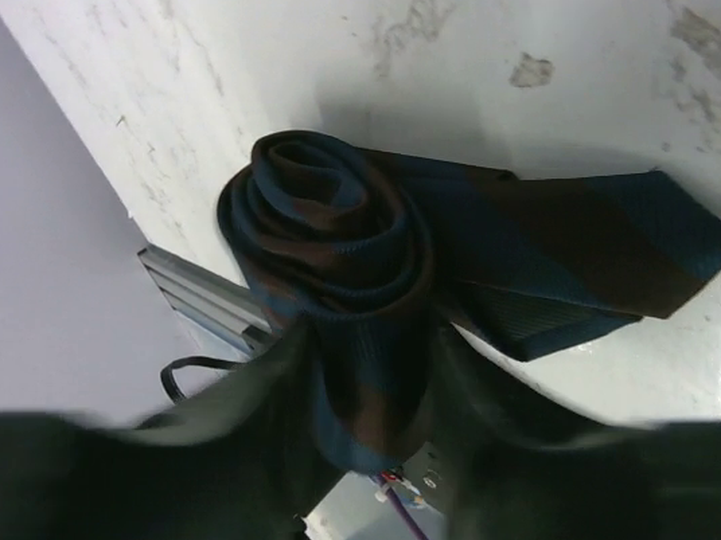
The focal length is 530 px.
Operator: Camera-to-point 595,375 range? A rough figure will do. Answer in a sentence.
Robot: As far as I can tell, point 595,375 is 16 centimetres from the camera.
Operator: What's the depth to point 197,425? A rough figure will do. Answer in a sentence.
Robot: From where the picture was taken, point 197,425 is about 7 centimetres away.
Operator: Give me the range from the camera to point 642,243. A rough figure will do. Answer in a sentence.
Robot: The estimated depth of point 642,243 from the camera is 11 centimetres.
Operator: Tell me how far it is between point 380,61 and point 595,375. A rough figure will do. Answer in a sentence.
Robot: A string stretched from point 380,61 to point 595,375 would measure 12 centimetres.
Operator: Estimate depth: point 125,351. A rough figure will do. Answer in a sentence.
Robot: As far as I can tell, point 125,351 is 57 centimetres from the camera.
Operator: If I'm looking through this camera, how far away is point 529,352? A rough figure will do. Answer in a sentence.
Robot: The depth of point 529,352 is 15 centimetres.
